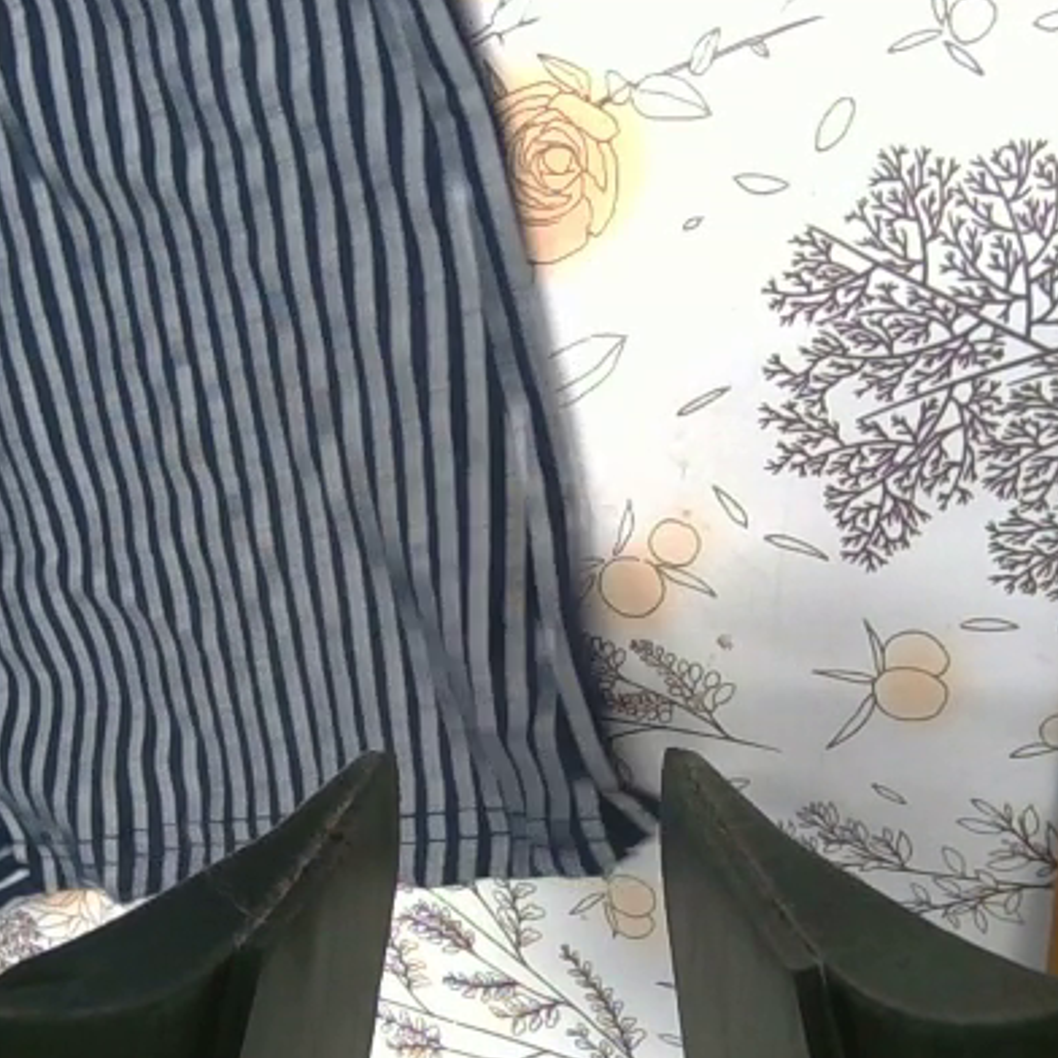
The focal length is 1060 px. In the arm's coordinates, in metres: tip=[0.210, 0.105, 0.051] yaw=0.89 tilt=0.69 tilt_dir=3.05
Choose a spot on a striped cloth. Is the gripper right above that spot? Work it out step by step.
Striped cloth: at (120, 473)
Where the gripper would land: (628, 684)
Gap right in the image ≈ -0.109 m
Gap up in the image ≈ 0.030 m
Image right, in the arm's axes = (cos(yaw), sin(yaw)) = (cos(0.89), sin(0.89)) = (0.629, 0.777)
Image up, in the arm's axes = (-sin(yaw), cos(yaw)) = (-0.777, 0.629)
Move = gap right · image right + gap up · image up = -0.109 · (0.629, 0.777) + 0.030 · (-0.777, 0.629) = (-0.092, -0.066) m
Target = tip + move = (0.210, 0.105) + (-0.092, -0.066) = (0.118, 0.039) m
Length of the move = √((-0.092)² + (-0.066)²) = 0.113 m
Lined up (within 0.02 m)? 0.113 ≥ 0.02, so no
